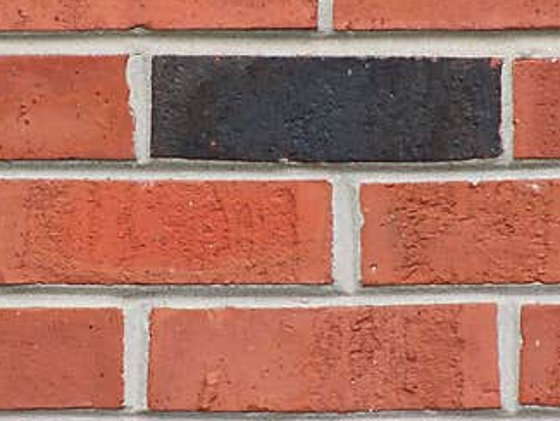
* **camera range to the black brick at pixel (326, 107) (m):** 1.18
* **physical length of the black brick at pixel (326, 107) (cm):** 19
